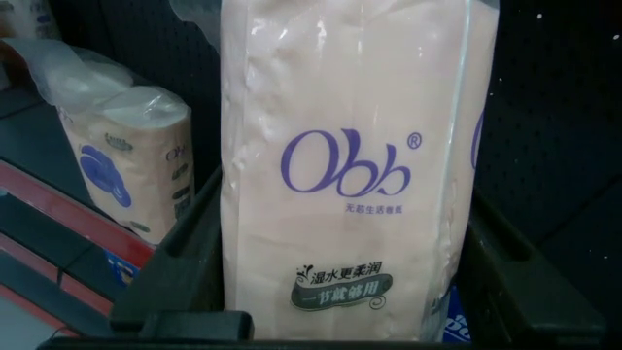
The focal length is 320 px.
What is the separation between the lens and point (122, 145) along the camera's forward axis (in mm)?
307

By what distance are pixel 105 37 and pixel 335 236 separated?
788 millimetres

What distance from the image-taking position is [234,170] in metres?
0.075

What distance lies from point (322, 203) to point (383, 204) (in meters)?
0.014

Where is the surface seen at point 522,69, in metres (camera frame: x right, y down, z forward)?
(0.260, -0.133, 0.392)

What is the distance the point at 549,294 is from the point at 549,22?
0.413m

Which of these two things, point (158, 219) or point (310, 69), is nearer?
point (310, 69)

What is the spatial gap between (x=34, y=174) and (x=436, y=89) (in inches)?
23.41

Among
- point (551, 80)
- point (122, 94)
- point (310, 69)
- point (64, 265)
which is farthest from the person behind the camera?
point (64, 265)

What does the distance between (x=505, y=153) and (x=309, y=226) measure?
0.475m

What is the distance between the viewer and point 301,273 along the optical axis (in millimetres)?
78

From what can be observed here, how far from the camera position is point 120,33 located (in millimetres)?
630

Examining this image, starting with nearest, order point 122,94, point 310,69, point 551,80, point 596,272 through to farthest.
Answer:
point 310,69 < point 122,94 < point 551,80 < point 596,272

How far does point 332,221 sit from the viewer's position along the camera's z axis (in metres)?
0.074

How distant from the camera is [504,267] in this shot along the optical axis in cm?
7.6

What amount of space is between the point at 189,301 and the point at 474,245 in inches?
2.89

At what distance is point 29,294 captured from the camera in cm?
103.1

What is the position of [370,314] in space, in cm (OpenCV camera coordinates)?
(1.5, 3.6, 8.2)

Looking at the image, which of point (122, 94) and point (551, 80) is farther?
point (551, 80)

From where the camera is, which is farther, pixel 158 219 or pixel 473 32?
pixel 158 219

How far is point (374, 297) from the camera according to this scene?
81mm

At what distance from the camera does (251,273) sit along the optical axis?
0.261 feet

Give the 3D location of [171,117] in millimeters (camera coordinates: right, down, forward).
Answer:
(-140, -59, 310)
